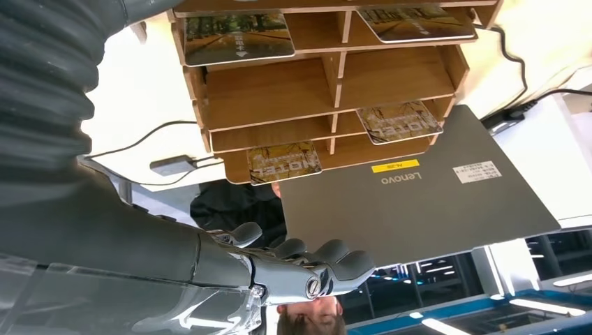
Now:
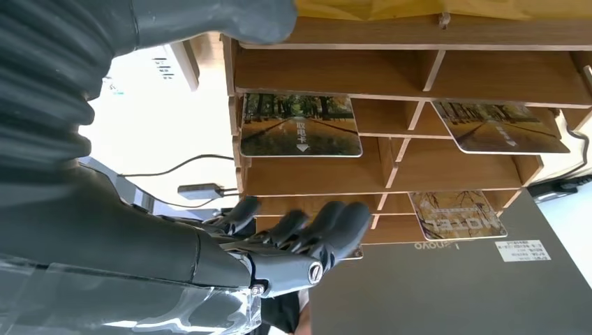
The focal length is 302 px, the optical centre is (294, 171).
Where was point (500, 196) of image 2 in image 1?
[440, 106]
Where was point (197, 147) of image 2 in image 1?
[161, 114]
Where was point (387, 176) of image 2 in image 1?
[334, 95]
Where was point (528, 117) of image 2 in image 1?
[441, 14]
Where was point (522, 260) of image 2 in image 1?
[477, 180]
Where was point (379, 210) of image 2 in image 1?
[333, 132]
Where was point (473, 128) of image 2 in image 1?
[393, 25]
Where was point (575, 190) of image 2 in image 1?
[522, 117]
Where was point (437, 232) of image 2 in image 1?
[383, 137]
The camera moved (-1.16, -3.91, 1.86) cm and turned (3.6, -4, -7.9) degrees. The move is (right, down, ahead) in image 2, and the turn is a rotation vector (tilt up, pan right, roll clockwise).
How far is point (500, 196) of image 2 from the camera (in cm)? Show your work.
Match in image 1: (440, 106)
Lens distortion: small
With the camera's turn undone = (440, 106) rotated by (-3.6, 4, 7.9) degrees = (472, 146)
Shift in y = 146 - 196 = -50 px
Pixels from centre = 146 - 171 = -25 px
Depth = (focal length * move down - pixels from centre * move ahead) / shift = (302 * (-3.91) - (-25) * 1.86) / (-50) = (-1180.82 - (-46.5)) / (-50) = -1134.32 / (-50) = 22.7 cm
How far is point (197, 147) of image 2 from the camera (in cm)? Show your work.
Match in image 1: (161, 114)
Lens distortion: small
With the camera's turn undone = (161, 114) rotated by (-3.6, 4, 7.9) degrees = (194, 119)
Shift in y = 119 - 147 = -28 px
Pixels from centre = 119 - 171 = -52 px
Depth = (focal length * move down - pixels from centre * move ahead) / shift = (302 * (-3.91) - (-52) * 1.86) / (-28) = (-1180.82 - (-96.72)) / (-28) = -1084.1 / (-28) = 38.7 cm
